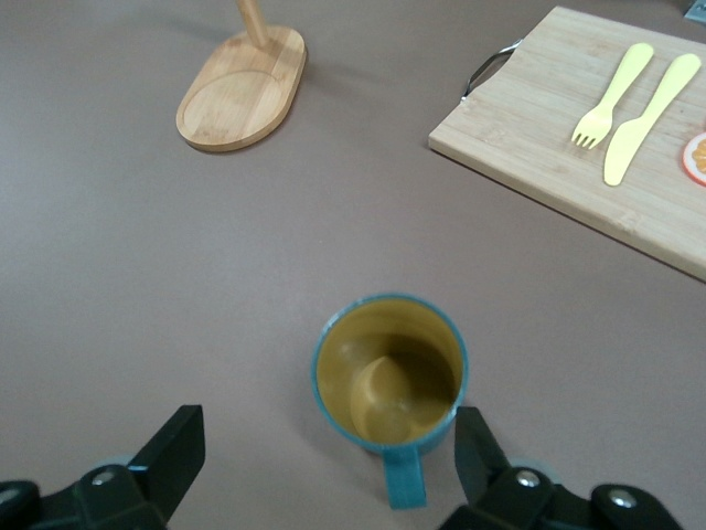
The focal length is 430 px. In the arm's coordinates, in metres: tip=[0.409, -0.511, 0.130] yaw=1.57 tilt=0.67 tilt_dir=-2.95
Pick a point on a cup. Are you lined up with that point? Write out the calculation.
Cup: at (391, 359)
Where the gripper would land if lowered vertically: (375, 476)
Offset right in the picture ≈ 0.016 m
Offset up in the picture ≈ 0.076 m
Picture right, in the arm's axes = (cos(yaw), sin(yaw)) = (cos(1.57), sin(1.57)) = (0.001, 1.000)
Picture up, in the arm's axes = (-sin(yaw), cos(yaw)) = (-1.000, 0.001)
Move = offset right × picture right + offset up × picture up = 0.016 × (0.001, 1.000) + 0.076 × (-1.000, 0.001) = (-0.076, 0.016) m
Target = tip + move = (0.409, -0.511) + (-0.076, 0.016) = (0.333, -0.495) m
Distance to move = √((-0.076)² + 0.016²) = 0.078 m
Lined up (within 0.02 m)? 0.078 ≥ 0.02, so no
